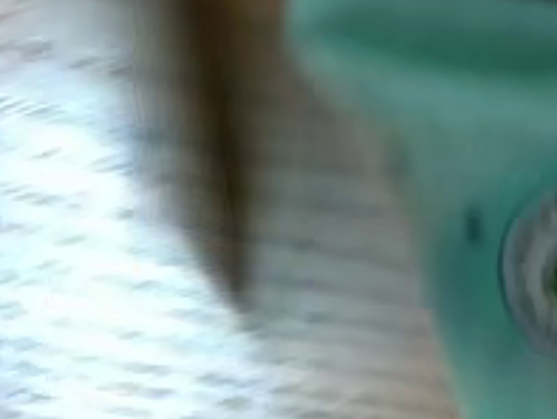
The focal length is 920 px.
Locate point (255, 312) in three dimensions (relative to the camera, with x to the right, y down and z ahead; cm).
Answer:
(-0.2, 1.2, 11.5)

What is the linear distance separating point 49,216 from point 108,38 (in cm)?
2.2

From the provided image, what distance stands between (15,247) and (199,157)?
23 mm

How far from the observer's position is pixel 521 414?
10.7cm

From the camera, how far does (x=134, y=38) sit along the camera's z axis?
99 millimetres

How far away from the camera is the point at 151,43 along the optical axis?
0.100m

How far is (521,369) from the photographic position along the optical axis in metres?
0.105

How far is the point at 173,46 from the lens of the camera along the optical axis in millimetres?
100

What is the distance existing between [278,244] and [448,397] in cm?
3.2

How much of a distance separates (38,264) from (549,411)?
6.1 cm

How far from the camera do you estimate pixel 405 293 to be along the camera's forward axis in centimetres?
11.3

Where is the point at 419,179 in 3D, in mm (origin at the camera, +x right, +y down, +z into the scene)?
(16, -3, 103)

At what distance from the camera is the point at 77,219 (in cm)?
10.9

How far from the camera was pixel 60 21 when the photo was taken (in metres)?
0.099

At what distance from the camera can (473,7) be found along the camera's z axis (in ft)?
0.309

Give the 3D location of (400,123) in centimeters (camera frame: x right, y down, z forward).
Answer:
(1.3, -0.9, 10.0)

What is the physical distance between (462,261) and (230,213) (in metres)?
0.027

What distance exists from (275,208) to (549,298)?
1.30 inches
